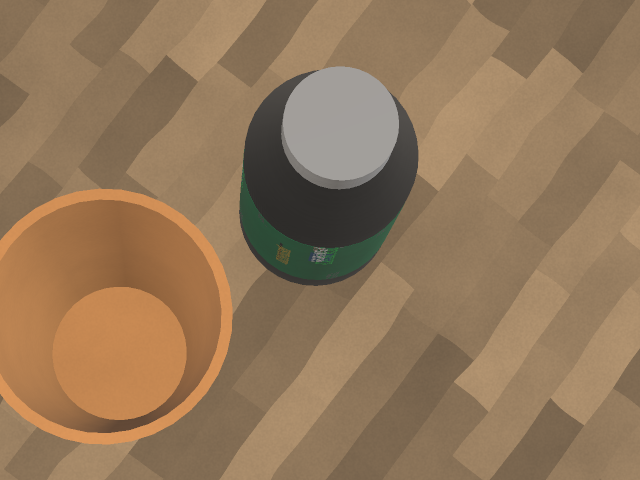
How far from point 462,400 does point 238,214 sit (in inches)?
3.67

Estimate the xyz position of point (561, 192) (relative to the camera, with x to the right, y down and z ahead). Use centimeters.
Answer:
(7.8, -1.5, 68.3)

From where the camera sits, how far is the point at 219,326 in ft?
1.862

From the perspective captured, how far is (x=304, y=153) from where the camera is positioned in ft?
1.774

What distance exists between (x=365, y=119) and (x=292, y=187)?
0.109 ft

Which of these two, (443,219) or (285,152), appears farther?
(443,219)

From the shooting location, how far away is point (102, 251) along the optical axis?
2.040 feet

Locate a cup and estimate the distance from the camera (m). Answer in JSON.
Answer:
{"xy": [109, 316], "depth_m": 0.666}

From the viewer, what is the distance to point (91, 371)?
26.09 inches

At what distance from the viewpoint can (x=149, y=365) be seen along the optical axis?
66.4 cm

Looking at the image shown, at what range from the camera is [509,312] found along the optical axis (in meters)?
0.677

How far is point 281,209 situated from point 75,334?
0.387 feet

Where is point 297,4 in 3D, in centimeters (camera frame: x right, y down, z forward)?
(-0.7, -7.7, 68.8)

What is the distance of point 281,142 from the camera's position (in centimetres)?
56.0

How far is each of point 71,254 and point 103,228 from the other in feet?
0.071

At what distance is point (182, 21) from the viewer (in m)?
0.685

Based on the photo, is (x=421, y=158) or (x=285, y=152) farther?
(x=421, y=158)
